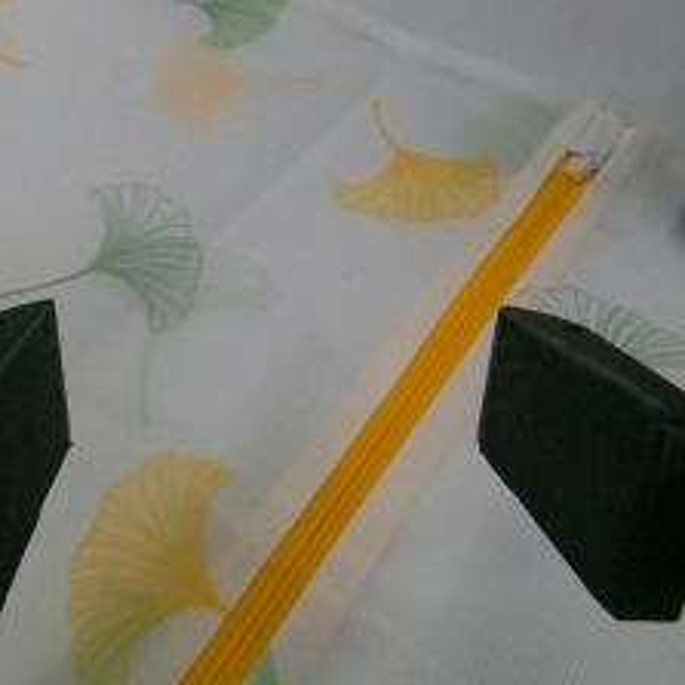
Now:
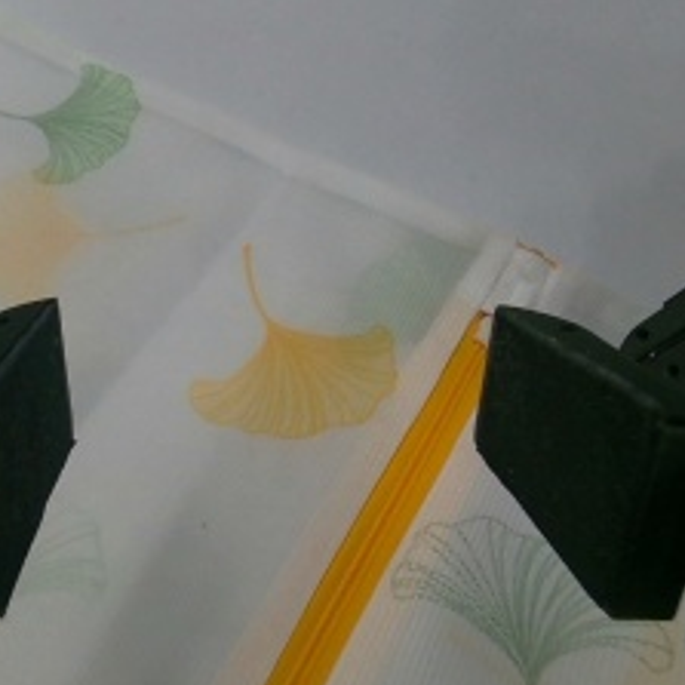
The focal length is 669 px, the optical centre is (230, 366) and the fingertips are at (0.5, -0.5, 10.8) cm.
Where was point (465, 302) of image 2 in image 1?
[556, 145]
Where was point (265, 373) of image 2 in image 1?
[395, 180]
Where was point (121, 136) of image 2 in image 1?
[270, 20]
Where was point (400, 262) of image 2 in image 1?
[503, 117]
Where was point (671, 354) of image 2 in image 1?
out of view
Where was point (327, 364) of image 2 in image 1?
[444, 177]
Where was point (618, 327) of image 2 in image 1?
out of view
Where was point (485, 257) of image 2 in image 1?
[572, 116]
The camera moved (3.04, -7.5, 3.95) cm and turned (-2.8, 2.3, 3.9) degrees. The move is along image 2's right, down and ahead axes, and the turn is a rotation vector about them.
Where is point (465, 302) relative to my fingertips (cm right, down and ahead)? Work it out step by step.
In image 1: (556, 145)
Lens distortion: small
Without the rotation = (556, 145) rotated by (2.8, -2.3, -3.9) degrees = (512, 92)
Shift in y = 92 − 302 = -210 px
Pixels from centre = 92 − 366 = -274 px
Depth = (focal length × move down − pixels from centre × move ahead) / shift = (669 × (-7.5) − (-274) × 3.95) / (-210) = (-5017.5 − (-1082.3)) / (-210) = -3935.2 / (-210) = 18.7 cm
Right of the camera = (x − centre x) × depth / focal length = (465 − 230) × 18.7 / 669 = 6.6 cm
Down from the camera = (y − centre y) × depth / focal length = (302 − 366) × 18.7 / 669 = -1.8 cm
Offset = (right, down, depth) − fingertips = (6.6, -1.8, 18.7) − (0.5, -0.5, 10.8) = (6.1, -1.3, 7.9) cm
Between the fingers? no
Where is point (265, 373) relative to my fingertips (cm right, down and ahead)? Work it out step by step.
In image 1: (395, 180)
Lens distortion: small
Without the rotation = (395, 180) rotated by (2.8, -2.3, -3.9) degrees = (355, 136)
Shift in y = 136 − 373 = -237 px
Pixels from centre = 136 − 366 = -230 px
Depth = (focal length × move down − pixels from centre × move ahead) / shift = (669 × (-7.5) − (-230) × 3.95) / (-237) = (-5017.5 − (-908.5)) / (-237) = -4109 / (-237) = 17.3 cm
Right of the camera = (x − centre x) × depth / focal length = (265 − 230) × 17.3 / 669 = 0.9 cm
Down from the camera = (y − centre y) × depth / focal length = (373 − 366) × 17.3 / 669 = 0.2 cm
Offset = (right, down, depth) − fingertips = (0.9, 0.2, 17.3) − (0.5, -0.5, 10.8) = (0.4, 0.7, 6.5) cm
Between the fingers? no
